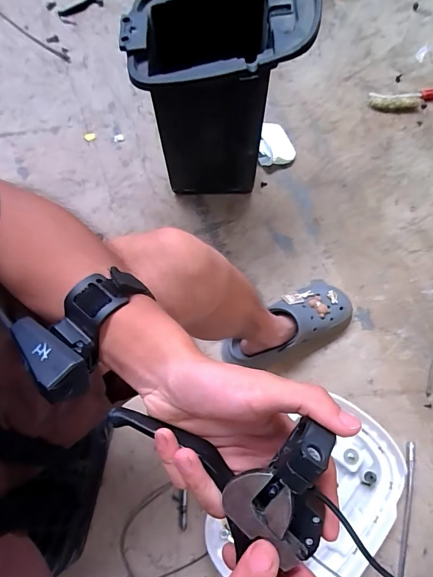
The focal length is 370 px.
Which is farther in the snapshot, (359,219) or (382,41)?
(382,41)

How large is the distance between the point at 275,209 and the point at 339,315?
295 mm

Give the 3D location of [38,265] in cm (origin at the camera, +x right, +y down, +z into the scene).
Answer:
(-13.0, -1.2, 28.9)

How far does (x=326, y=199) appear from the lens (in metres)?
0.870

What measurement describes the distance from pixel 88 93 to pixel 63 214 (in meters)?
0.826

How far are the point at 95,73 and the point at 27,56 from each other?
0.618ft

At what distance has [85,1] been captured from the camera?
109.6 cm

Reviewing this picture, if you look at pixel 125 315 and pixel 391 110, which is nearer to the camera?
pixel 125 315

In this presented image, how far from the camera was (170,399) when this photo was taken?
23.6cm

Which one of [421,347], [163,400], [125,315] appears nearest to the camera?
[163,400]

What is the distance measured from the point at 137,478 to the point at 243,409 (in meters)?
0.544

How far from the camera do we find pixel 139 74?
24.71 inches

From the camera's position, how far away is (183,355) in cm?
23.7

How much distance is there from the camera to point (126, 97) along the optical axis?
980 mm

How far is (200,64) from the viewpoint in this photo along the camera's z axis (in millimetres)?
606

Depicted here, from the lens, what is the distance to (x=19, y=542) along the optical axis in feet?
1.220

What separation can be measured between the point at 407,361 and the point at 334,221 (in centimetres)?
34.4

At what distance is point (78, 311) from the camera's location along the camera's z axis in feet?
0.887

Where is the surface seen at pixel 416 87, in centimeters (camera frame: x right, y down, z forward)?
(52.0, -49.9, 99.6)

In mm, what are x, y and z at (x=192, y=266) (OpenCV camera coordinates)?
(-19, -15, 340)

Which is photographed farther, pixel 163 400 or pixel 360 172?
pixel 360 172

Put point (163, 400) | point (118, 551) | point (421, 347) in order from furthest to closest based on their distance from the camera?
1. point (421, 347)
2. point (118, 551)
3. point (163, 400)

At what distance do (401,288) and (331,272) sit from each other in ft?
0.498
